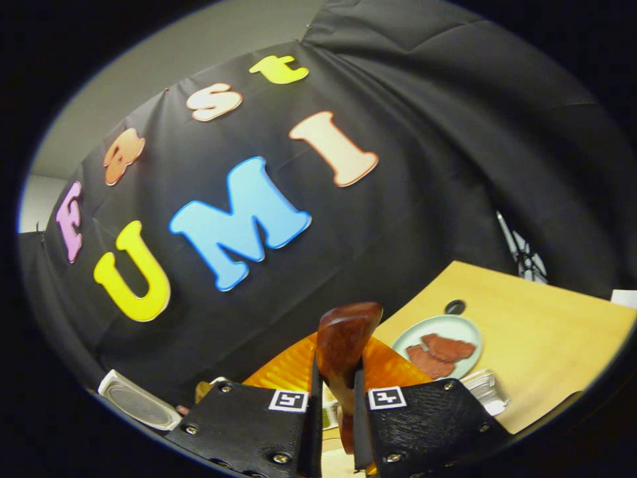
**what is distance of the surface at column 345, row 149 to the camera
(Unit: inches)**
About 23 in from the camera.

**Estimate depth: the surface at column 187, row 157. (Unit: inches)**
Depth: 21 in.

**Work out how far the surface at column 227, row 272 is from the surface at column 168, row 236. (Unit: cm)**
Roughly 22 cm in a straight line.

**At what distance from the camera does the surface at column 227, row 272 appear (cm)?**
Its depth is about 53 cm.

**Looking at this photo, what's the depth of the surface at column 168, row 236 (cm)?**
51 cm from the camera.

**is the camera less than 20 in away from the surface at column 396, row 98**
No

